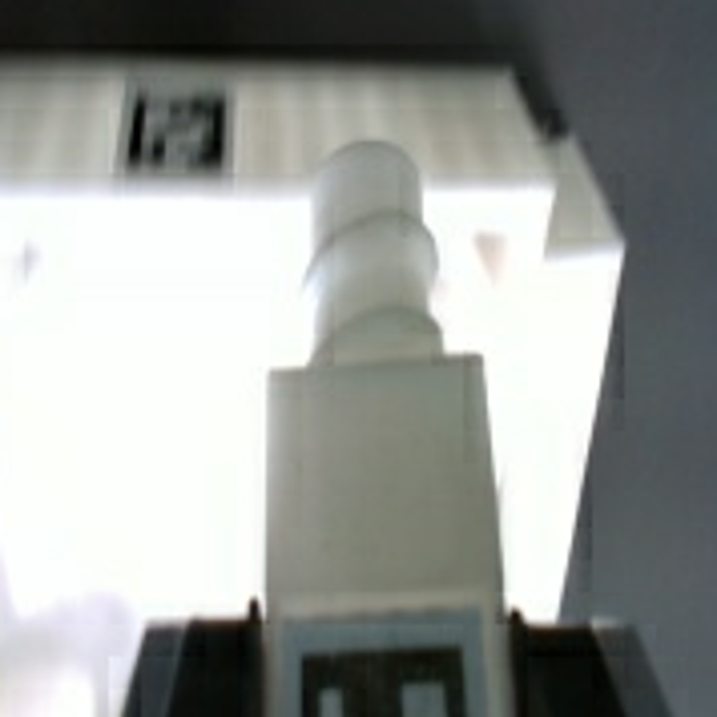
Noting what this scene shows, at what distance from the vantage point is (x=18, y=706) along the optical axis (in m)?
0.212

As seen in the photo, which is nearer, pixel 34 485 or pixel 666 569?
pixel 34 485

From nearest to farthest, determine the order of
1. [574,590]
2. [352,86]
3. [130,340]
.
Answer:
[352,86] < [130,340] < [574,590]

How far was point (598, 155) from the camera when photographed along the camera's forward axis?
0.179 m

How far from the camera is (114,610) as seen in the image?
21.8 cm

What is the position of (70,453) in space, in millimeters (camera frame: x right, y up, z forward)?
(-86, -16, 189)

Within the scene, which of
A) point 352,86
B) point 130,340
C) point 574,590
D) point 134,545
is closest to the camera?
point 352,86

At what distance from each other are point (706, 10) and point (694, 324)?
64 millimetres

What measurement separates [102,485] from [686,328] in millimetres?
188

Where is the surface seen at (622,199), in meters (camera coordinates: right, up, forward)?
(0.076, 0.026, 0.186)

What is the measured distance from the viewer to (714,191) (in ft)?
0.623

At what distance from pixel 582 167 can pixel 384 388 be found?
0.349 ft

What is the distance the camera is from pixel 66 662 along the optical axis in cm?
21.9

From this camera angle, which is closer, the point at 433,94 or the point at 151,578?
the point at 433,94

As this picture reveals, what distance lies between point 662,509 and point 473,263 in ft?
0.378

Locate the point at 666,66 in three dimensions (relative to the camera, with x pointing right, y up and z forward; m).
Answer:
(0.082, 0.044, 0.172)

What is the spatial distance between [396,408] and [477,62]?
99mm

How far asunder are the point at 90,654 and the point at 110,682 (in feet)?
0.041

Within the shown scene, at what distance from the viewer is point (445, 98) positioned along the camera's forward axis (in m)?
0.156

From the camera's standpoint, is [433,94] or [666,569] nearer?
[433,94]

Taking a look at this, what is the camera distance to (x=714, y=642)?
0.933ft

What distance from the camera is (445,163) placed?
14.1cm

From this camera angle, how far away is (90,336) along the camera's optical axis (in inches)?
6.88
